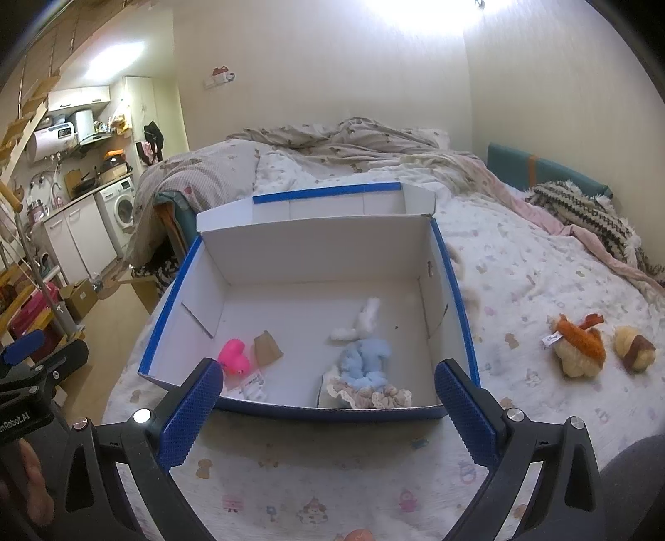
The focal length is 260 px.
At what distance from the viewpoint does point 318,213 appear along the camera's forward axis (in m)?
0.532

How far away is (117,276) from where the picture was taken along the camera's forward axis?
1771 mm

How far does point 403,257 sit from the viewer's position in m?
0.355

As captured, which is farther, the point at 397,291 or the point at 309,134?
the point at 309,134

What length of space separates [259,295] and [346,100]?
1578mm

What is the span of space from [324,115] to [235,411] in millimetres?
1724

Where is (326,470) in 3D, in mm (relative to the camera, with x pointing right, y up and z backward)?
(-5, -188, -218)

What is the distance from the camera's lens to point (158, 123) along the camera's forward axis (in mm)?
2339

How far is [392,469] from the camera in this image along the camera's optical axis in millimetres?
211

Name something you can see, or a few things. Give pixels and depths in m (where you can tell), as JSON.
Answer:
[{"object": "striped knit blanket", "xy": [582, 212]}, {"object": "rumpled quilt", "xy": [333, 141], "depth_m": 1.361}, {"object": "teal headboard", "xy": [549, 170]}, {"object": "pink plush heart", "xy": [236, 362], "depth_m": 0.307}]

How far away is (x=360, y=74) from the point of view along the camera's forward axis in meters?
1.239

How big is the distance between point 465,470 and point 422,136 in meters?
1.575

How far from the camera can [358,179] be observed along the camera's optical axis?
1028 millimetres

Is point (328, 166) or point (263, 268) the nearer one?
point (263, 268)

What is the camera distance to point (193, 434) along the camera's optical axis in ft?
0.240

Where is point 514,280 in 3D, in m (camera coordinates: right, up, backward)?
(0.371, 0.017, -0.419)

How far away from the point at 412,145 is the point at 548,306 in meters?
1.195
